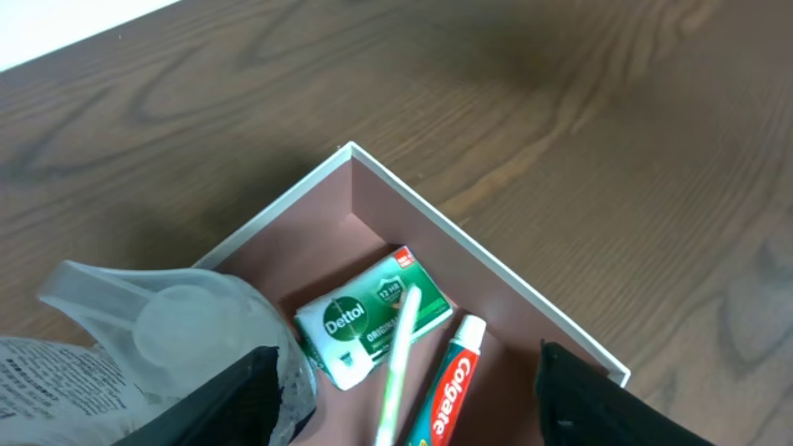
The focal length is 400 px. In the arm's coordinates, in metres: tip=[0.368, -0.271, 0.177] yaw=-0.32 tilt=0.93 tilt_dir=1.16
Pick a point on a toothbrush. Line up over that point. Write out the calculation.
Toothbrush: pixel (398, 361)
Going straight down, the gripper lands at: (363, 405)
Gap right in the image ≈ 0.018 m
Gap up in the image ≈ 0.024 m
Image right, in the arm's axes = (cos(yaw), sin(yaw)) = (cos(-0.32), sin(-0.32)) = (0.949, -0.315)
Image up, in the arm's axes = (-sin(yaw), cos(yaw)) = (0.315, 0.949)
Move = gap right * image right + gap up * image up = 0.018 * (0.949, -0.315) + 0.024 * (0.315, 0.949) = (0.025, 0.017) m
New position = tip + move = (0.368, -0.271) + (0.025, 0.017) = (0.393, -0.254) m
Distance to move = sqrt(0.025^2 + 0.017^2) = 0.030 m
Lined up to begin with (within 0.02 m)? 0.030 >= 0.02, so no
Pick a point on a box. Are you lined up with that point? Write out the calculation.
Box: pixel (351, 212)
Going straight down, the gripper lands at: (363, 405)
Gap right in the image ≈ -0.017 m
Gap up in the image ≈ 0.137 m
Image right, in the arm's axes = (cos(yaw), sin(yaw)) = (cos(-0.32), sin(-0.32)) = (0.949, -0.315)
Image up, in the arm's axes = (-sin(yaw), cos(yaw)) = (0.315, 0.949)
Move = gap right * image right + gap up * image up = -0.017 * (0.949, -0.315) + 0.137 * (0.315, 0.949) = (0.027, 0.135) m
New position = tip + move = (0.368, -0.271) + (0.027, 0.135) = (0.395, -0.136) m
Distance to move = sqrt(0.027^2 + 0.135^2) = 0.138 m
Lined up (within 0.02 m)? 0.138 >= 0.02, so no
